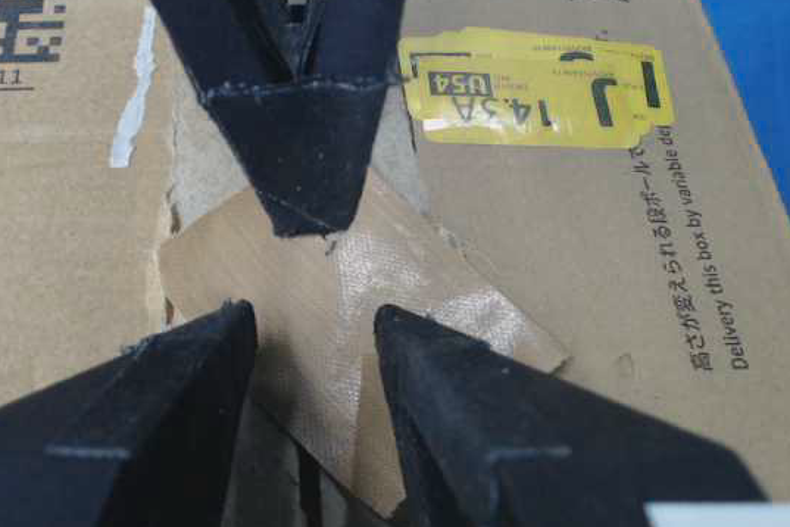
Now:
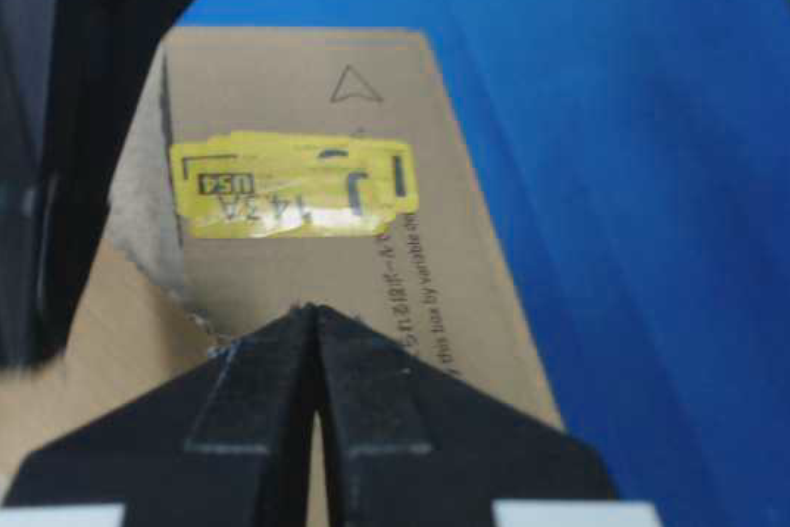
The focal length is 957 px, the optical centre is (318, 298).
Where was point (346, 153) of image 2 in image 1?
[590, 57]
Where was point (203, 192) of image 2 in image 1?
[435, 91]
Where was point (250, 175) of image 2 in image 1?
[486, 76]
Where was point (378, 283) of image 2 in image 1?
[635, 201]
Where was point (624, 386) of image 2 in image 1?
out of view
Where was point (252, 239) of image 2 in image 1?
[492, 145]
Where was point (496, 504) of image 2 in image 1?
on the gripper
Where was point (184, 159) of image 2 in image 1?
[413, 55]
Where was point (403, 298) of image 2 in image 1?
[663, 219]
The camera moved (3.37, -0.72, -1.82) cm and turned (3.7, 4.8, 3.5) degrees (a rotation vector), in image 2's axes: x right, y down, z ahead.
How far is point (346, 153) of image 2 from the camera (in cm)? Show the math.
In image 1: (590, 57)
Lens distortion: small
With the camera's turn undone = (590, 57) rotated by (-3.7, -4.8, -3.5) degrees = (489, 113)
Shift in x = 489 - 346 = 143 px
Pixels from centre = 489 - 318 = 171 px
Depth = (focal length * move right - pixels from centre * move ahead) / shift = (957 * 3.37 - 171 * (-1.82)) / 143 = (3225.09 - (-311.22)) / 143 = 3536.31 / 143 = 24.7 cm
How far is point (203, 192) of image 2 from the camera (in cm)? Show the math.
In image 1: (435, 91)
Lens distortion: small
With the camera's turn undone = (435, 91) rotated by (-3.7, -4.8, -3.5) degrees = (343, 152)
Shift in x = 343 - 203 = 140 px
Pixels from centre = 343 - 318 = 25 px
Depth = (focal length * move right - pixels from centre * move ahead) / shift = (957 * 3.37 - 25 * (-1.82)) / 140 = (3225.09 - (-45.5)) / 140 = 3270.59 / 140 = 23.4 cm
